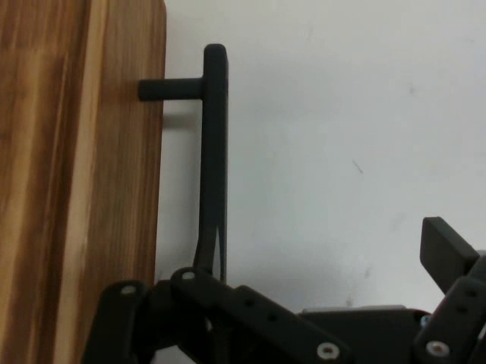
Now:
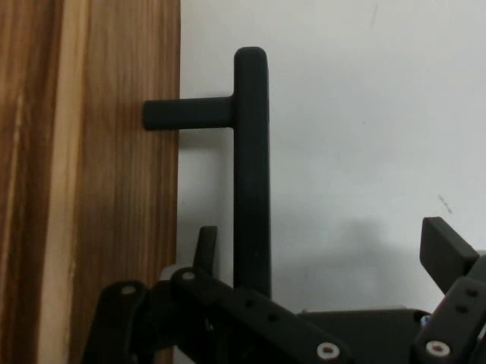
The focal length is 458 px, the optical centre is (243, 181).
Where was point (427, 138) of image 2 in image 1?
[344, 120]
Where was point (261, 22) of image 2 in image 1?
[228, 36]
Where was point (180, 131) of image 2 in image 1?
[163, 113]
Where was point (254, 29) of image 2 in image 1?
[222, 41]
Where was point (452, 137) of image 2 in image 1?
[363, 120]
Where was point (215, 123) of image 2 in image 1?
[189, 95]
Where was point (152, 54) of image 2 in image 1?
[145, 50]
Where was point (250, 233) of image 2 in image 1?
[210, 166]
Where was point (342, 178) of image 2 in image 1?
[284, 148]
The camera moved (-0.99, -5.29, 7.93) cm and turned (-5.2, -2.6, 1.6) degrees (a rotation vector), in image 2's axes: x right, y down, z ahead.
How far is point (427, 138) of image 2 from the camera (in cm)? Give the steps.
In image 1: (344, 120)
Lens distortion: small
Corrected for the turn = (344, 120) rotated by (5.2, 2.6, -1.6) degrees = (366, 73)
Disparity in y = 73 - 138 = -65 px
Pixels from centre = 73 - 181 = -108 px
Depth = (focal length * move down - pixels from centre * move ahead) / disparity = (458 * (-5.29) - (-108) * 7.93) / (-65) = (-2422.82 - (-856.44)) / (-65) = -1566.38 / (-65) = 24.1 cm
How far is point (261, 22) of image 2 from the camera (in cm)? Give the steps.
In image 1: (228, 36)
Lens distortion: small
Corrected for the turn = (228, 36) rotated by (5.2, 2.6, -1.6) degrees = (244, -11)
Disparity in y = -11 - 22 = -33 px
Pixels from centre = -11 - 181 = -192 px
Depth = (focal length * move down - pixels from centre * move ahead) / disparity = (458 * (-5.29) - (-192) * 7.93) / (-33) = (-2422.82 - (-1522.56)) / (-33) = -900.26 / (-33) = 27.3 cm
